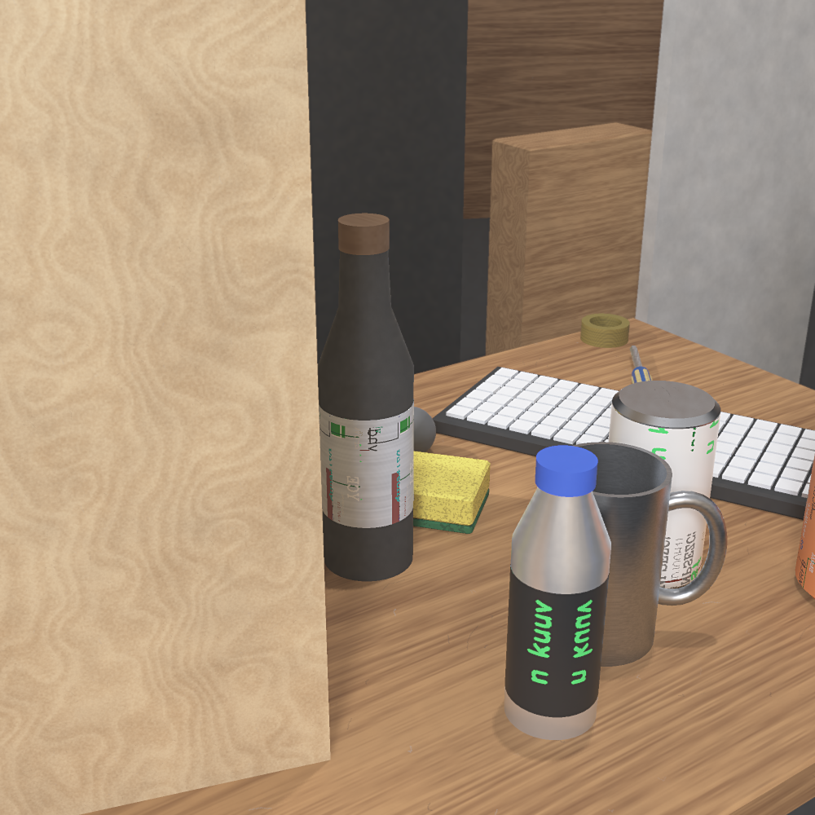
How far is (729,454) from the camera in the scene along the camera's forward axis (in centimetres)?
85.8

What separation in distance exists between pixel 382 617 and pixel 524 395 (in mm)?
322

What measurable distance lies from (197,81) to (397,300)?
0.983m

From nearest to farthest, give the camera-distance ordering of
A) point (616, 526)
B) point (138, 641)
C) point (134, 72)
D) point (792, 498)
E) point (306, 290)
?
point (134, 72) < point (306, 290) < point (138, 641) < point (616, 526) < point (792, 498)

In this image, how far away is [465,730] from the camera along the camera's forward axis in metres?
0.597

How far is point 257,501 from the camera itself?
504 millimetres

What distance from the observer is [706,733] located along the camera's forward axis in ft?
1.951

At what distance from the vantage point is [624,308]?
2314mm

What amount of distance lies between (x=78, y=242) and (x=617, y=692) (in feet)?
1.253

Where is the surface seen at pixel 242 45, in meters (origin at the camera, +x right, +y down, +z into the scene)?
(-0.062, -0.137, 0.424)

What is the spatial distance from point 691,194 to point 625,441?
5.042 ft

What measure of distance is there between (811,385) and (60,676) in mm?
2336

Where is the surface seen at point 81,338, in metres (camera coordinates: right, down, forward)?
(-0.130, -0.028, 0.450)

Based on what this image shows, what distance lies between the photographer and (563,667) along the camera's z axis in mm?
571

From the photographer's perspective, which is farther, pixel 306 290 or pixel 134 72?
pixel 306 290

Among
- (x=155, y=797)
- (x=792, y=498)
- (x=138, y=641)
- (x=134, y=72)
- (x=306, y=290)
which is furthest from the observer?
(x=792, y=498)

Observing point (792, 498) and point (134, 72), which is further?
point (792, 498)

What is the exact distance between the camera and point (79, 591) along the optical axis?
0.494m

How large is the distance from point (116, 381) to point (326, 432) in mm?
246

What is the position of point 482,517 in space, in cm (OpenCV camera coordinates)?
(5.4, 7.9, 80.2)

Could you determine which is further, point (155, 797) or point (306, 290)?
point (155, 797)

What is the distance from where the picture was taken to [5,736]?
51.1 cm

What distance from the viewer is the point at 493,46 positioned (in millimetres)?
3680
